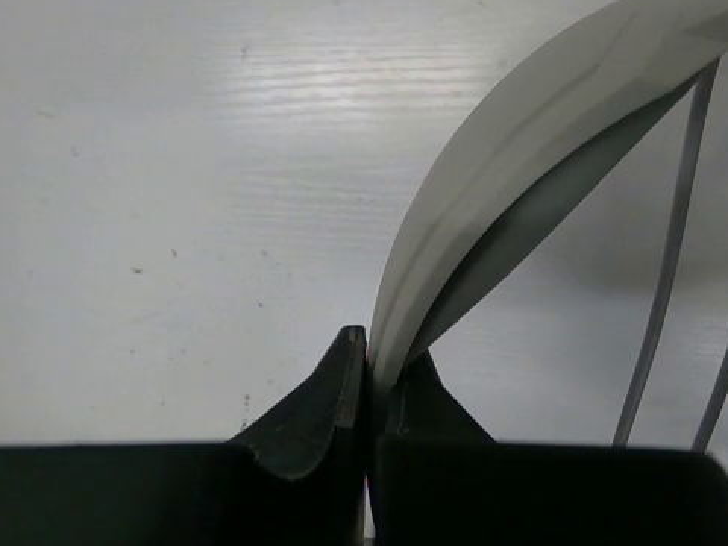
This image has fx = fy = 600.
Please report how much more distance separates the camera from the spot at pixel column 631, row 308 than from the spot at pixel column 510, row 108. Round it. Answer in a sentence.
It's 17 cm deeper.
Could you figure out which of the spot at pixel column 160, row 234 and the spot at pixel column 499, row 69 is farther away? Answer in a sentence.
It's the spot at pixel column 160, row 234.
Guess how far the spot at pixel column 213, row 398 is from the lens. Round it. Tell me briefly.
Close to 35 cm.
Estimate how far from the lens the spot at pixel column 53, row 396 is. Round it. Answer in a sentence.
I'd say 38 cm.
